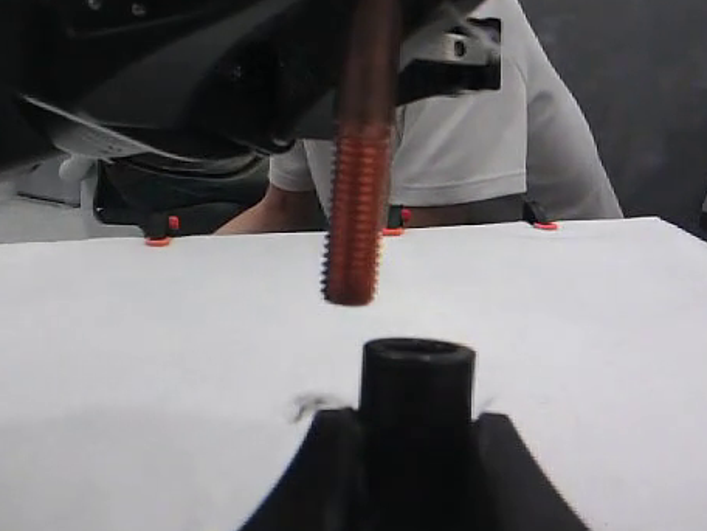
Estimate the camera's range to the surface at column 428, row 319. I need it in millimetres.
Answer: Roughly 496 mm.
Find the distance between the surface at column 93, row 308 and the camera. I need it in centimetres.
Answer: The surface at column 93, row 308 sits about 50.8 cm away.
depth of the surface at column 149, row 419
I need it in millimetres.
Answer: That's 378 mm.
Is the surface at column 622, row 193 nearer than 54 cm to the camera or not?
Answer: nope
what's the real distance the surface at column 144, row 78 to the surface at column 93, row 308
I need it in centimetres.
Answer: It's about 38.6 cm.
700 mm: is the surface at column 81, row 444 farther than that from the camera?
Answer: nope
